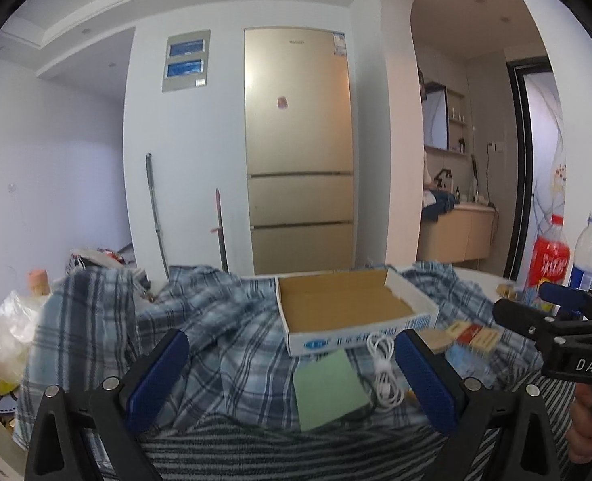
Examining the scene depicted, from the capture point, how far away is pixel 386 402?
0.704 ft

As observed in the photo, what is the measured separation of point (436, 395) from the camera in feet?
0.210

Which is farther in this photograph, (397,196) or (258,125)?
(397,196)

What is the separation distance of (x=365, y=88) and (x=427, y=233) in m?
1.074

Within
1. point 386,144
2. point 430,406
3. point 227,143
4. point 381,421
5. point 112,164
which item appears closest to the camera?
point 430,406

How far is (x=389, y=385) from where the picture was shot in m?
0.236

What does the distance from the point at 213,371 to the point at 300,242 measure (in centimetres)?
99.3

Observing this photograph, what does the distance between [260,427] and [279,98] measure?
1.217 metres

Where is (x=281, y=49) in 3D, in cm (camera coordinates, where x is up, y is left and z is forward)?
(96.6, 6.5, 97.0)

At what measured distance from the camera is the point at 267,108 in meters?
1.054

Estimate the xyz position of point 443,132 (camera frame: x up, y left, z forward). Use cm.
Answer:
(96.1, -128.2, 174.1)

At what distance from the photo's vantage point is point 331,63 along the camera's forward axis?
102.6 cm

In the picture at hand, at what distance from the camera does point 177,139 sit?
57.65 inches

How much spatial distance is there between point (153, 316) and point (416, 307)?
432 mm

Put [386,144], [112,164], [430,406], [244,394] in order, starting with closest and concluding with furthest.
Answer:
[430,406], [244,394], [386,144], [112,164]

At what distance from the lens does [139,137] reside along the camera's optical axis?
1403 mm

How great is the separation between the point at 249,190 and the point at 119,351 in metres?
1.048

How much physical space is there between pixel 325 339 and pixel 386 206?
124.4 cm

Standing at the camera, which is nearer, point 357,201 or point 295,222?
point 295,222

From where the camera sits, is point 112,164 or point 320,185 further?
point 112,164

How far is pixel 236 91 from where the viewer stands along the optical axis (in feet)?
4.728

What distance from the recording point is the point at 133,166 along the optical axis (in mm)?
1450

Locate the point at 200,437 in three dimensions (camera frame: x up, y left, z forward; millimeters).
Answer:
(-160, 78, 144)
